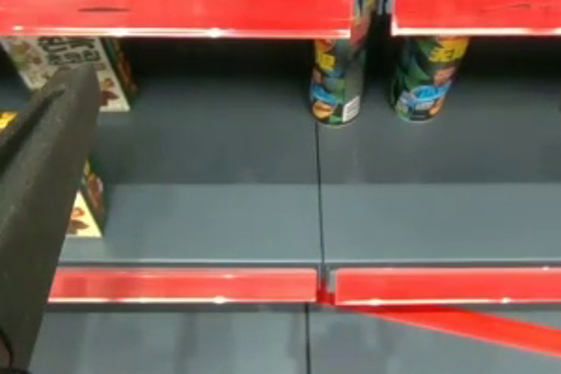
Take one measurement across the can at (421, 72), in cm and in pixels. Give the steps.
Physical span ≈ 6.1 cm
Opposite edges: (397, 63), (451, 84)
Apparent span = √((451 - 397)² + (84 - 63)²) = 58 px
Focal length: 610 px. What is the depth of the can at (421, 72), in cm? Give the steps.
Distance = focal length × physical span / apparent span = 610 × 6.1 / 58 = 64.2 cm
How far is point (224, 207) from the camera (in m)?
0.629
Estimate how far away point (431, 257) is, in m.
0.601
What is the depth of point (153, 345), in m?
0.905
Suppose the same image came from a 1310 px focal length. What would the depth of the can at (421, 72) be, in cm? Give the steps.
Distance = focal length × physical span / apparent span = 1310 × 6.1 / 58 = 137.8 cm
